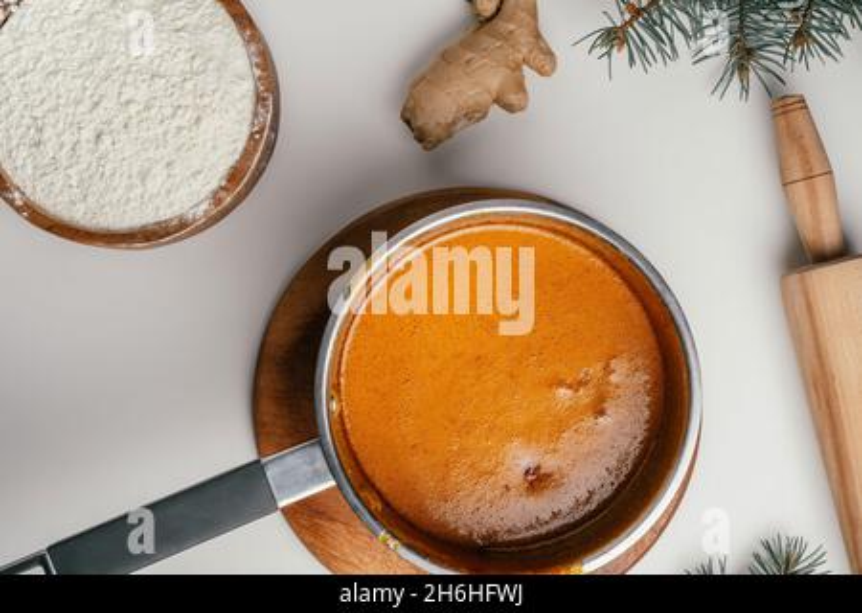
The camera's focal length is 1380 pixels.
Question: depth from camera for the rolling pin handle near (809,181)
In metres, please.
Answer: 0.645 metres

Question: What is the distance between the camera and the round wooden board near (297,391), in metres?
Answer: 0.644 metres

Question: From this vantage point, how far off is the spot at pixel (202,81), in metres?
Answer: 0.638 metres

